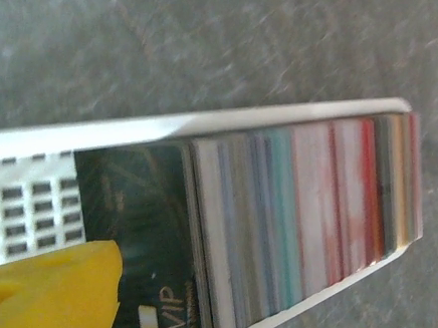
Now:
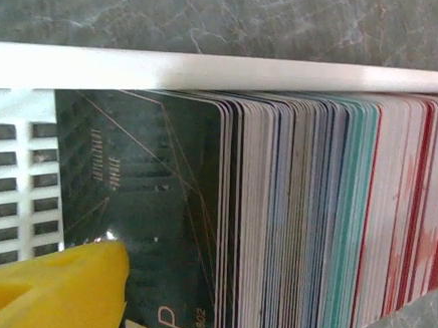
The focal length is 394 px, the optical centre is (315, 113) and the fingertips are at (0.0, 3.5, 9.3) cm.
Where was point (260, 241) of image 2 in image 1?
[221, 230]
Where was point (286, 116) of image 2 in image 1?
[225, 147]
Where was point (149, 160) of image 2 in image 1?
[141, 190]
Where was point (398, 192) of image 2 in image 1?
[319, 189]
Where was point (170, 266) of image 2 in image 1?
[164, 258]
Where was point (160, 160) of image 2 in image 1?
[148, 188]
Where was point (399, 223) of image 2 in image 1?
[325, 211]
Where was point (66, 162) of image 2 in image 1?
[86, 201]
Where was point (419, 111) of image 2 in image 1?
[324, 131]
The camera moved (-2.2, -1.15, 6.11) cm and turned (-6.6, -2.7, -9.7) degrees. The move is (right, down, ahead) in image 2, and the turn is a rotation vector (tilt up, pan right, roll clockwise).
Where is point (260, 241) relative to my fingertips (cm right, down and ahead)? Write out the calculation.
Same point in image 1: (221, 230)
Lens distortion: small
Corrected for the turn = (221, 230) rotated by (6.6, 2.7, 9.7) degrees = (228, 166)
Shift in y = 166 - 241 = -75 px
Pixels from centre = 166 - 113 = 53 px
Depth = (focal length * move down - pixels from centre * move ahead) / shift = (394 * (-1.15) - 53 * 6.11) / (-75) = (-453.1 - 323.83) / (-75) = -776.93 / (-75) = 10.4 cm
Right of the camera = (x - centre x) * depth / focal length = (260 - 315) * 10.4 / 394 = -1.5 cm
Down from the camera = (y - centre y) * depth / focal length = (241 - 113) * 10.4 / 394 = 3.4 cm
From the fingertips = (right, down, depth) - fingertips = (-1.5, 3.4, 10.4) - (0.0, 3.5, 9.3) = (-1.5, -0.1, 1.1) cm
If I closed now, would that point be between the fingertips? maybe
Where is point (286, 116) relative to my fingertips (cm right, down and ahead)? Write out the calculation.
Same point in image 1: (225, 147)
Lens distortion: small
Corrected for the turn = (225, 147) rotated by (6.6, 2.7, 9.7) degrees = (244, 88)
Shift in x = 244 - 286 = -42 px
Pixels from centre = 244 - 315 = -71 px
Depth = (focal length * move right - pixels from centre * move ahead) / shift = (394 * (-2.2) - (-71) * 6.11) / (-42) = (-866.8 - (-433.81)) / (-42) = -432.99 / (-42) = 10.3 cm
Right of the camera = (x - centre x) * depth / focal length = (286 - 315) * 10.3 / 394 = -0.8 cm
Down from the camera = (y - centre y) * depth / focal length = (116 - 113) * 10.3 / 394 = 0.1 cm
From the fingertips = (right, down, depth) - fingertips = (-0.8, 0.1, 10.3) - (0.0, 3.5, 9.3) = (-0.8, -3.4, 1.0) cm
If I closed now, would that point be between the fingertips? no
